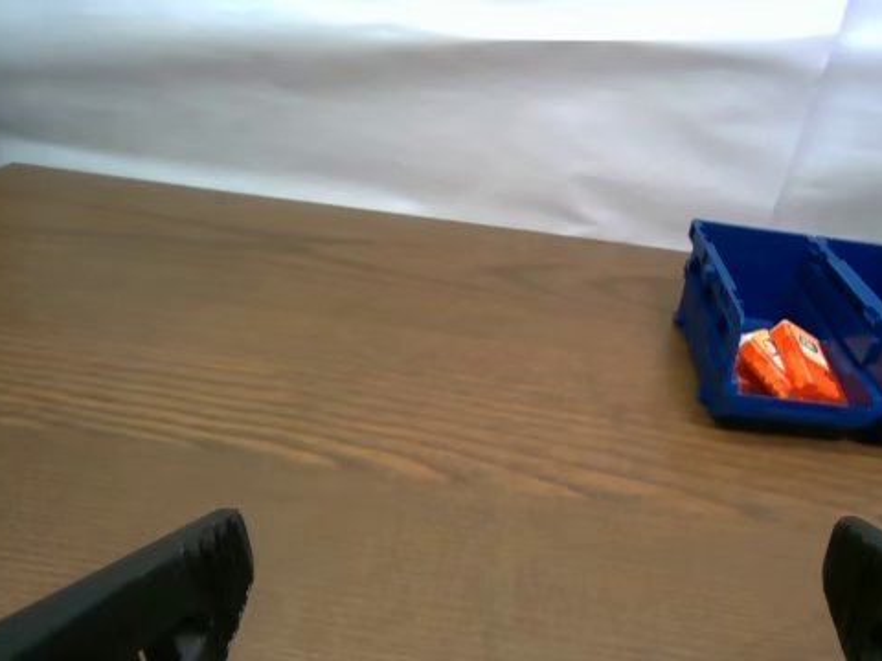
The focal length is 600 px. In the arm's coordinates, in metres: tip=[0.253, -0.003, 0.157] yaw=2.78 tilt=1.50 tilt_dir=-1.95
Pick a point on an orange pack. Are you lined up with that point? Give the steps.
Orange pack: at (814, 379)
Spot straight below the gripper: below the image
Offset right in the image ~ 0.183 m
Offset up in the image ~ 0.251 m
Image right, in the arm's axes = (cos(yaw), sin(yaw)) = (cos(2.78), sin(2.78)) = (-0.935, 0.354)
Image up, in the arm's axes = (-sin(yaw), cos(yaw)) = (-0.354, -0.935)
Move = offset right * image right + offset up * image up = 0.183 * (-0.935, 0.354) + 0.251 * (-0.354, -0.935) = (-0.260, -0.170) m
Target = tip + move = (0.253, -0.003) + (-0.260, -0.170) = (-0.007, -0.173) m
Length of the move = sqrt((-0.260)**2 + (-0.170)**2) = 0.311 m
Lined up (within 0.02 m)? 0.311 >= 0.02, so no
